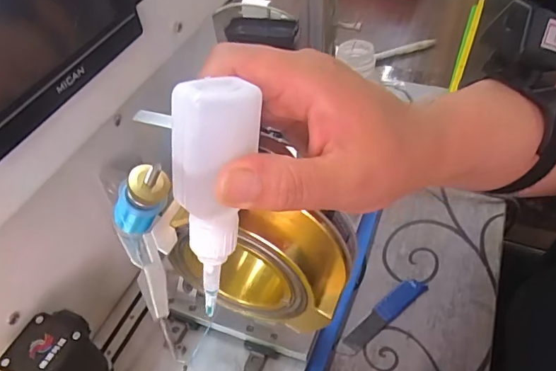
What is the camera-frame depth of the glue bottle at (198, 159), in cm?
19.7
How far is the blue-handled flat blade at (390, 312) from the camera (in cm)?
40.7
